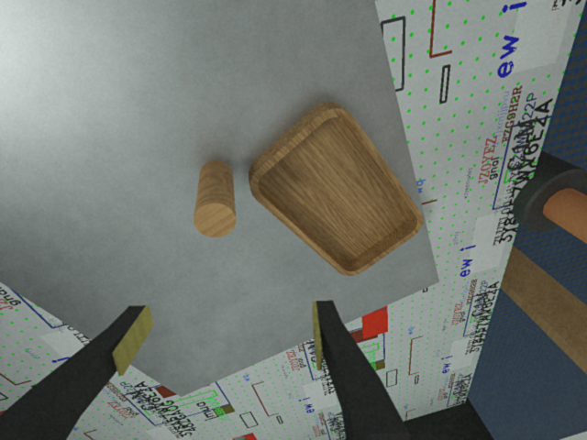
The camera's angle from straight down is 36 deg.
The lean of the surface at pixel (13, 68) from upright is 90 deg.
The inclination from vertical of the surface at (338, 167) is 90 deg.
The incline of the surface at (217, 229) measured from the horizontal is 0 deg.
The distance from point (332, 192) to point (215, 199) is 14.4 centimetres.
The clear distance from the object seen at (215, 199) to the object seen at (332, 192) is 1.5 centimetres.
